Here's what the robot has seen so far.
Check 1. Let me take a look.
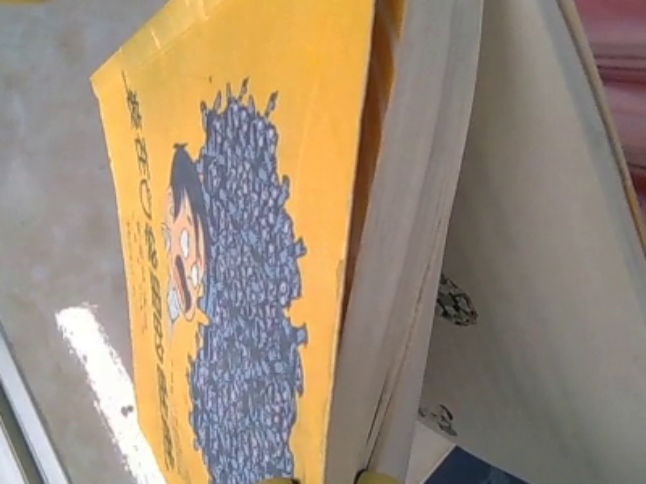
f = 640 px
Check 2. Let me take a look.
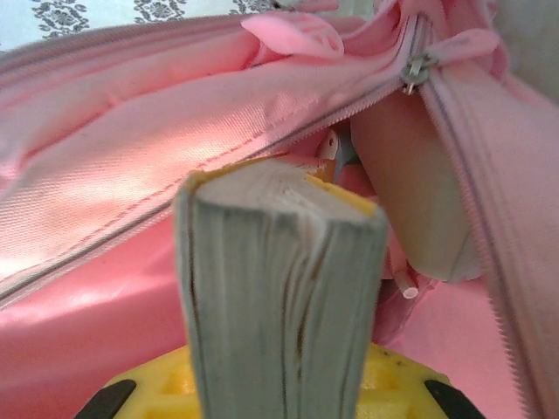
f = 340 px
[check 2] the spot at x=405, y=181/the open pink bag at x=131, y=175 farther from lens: the spot at x=405, y=181
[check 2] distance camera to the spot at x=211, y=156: 103 mm
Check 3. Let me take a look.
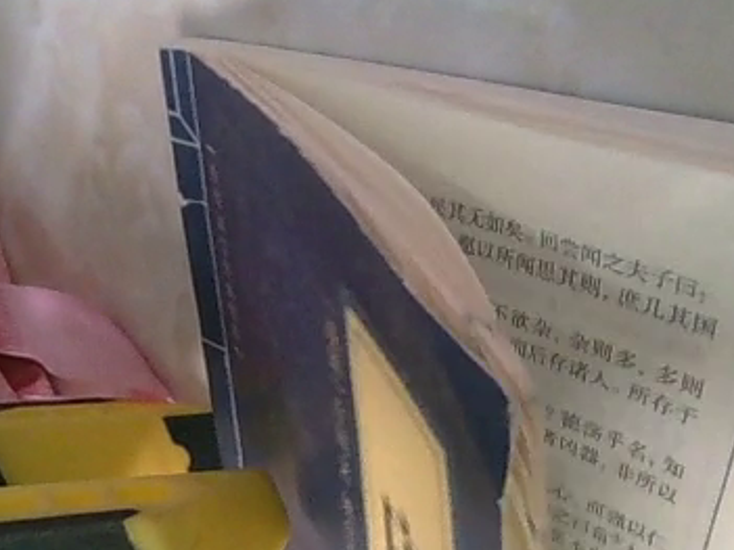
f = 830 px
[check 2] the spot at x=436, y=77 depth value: 110 mm
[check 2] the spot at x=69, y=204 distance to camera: 95 mm
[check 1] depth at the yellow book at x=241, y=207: 114 mm
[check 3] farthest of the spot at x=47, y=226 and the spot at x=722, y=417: the spot at x=47, y=226
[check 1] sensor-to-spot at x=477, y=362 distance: 136 mm
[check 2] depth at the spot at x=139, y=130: 97 mm
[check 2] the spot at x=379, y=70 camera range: 121 mm
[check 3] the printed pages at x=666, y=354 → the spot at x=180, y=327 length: 130 mm
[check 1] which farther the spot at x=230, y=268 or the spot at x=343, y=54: the spot at x=230, y=268
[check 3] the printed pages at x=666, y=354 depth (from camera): 130 mm
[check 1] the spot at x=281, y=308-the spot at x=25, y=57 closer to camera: the spot at x=281, y=308
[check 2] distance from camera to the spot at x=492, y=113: 101 mm
